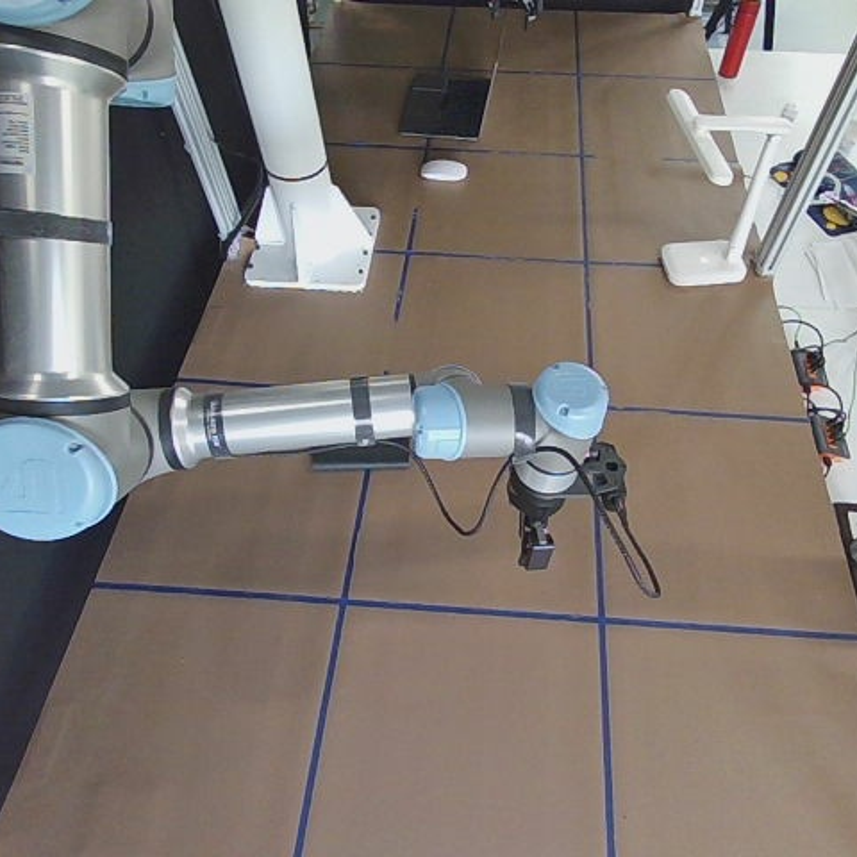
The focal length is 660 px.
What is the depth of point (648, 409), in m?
1.24
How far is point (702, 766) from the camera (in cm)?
89.3
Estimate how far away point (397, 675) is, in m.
0.96
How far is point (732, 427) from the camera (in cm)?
121.6
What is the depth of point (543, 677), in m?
0.96
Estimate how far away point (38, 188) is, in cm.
54.2
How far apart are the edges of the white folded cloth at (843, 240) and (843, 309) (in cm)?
21.7
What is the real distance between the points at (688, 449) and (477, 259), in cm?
62.2
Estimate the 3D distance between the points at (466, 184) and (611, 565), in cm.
102.0
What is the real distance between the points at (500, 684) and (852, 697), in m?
0.50
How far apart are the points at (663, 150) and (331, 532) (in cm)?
130.2
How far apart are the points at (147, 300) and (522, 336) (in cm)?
76.3
